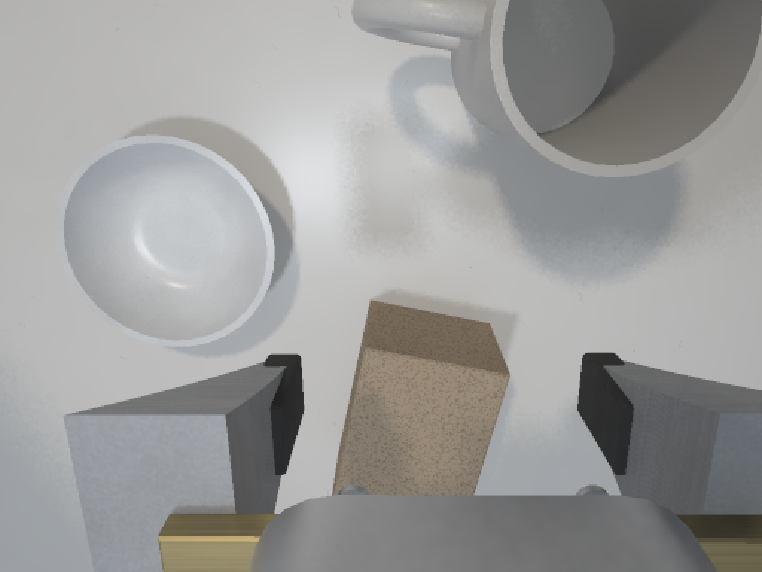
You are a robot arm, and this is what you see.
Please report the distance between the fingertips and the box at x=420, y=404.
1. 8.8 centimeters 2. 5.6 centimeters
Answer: 1.
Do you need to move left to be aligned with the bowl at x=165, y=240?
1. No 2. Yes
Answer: 2.
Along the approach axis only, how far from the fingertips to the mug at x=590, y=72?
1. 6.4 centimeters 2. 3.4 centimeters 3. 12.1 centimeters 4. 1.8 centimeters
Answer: 3.
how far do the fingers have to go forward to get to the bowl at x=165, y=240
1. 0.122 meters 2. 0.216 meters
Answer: 1.
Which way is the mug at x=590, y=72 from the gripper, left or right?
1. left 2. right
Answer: 2.
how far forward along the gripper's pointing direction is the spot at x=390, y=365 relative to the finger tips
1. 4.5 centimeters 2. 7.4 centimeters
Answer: 2.
